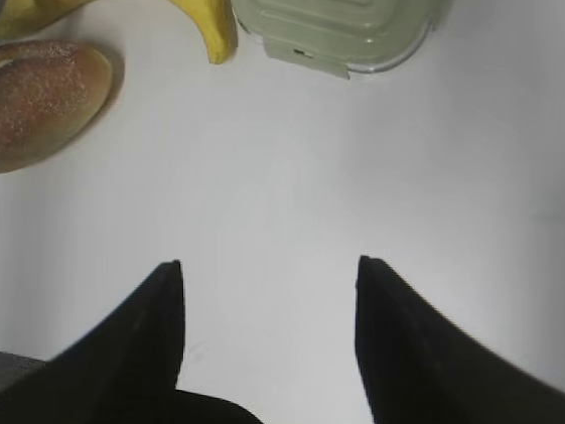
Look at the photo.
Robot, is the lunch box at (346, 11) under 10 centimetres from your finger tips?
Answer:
No.
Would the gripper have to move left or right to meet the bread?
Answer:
Left.
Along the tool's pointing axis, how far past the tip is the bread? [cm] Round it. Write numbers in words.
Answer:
Nineteen centimetres.
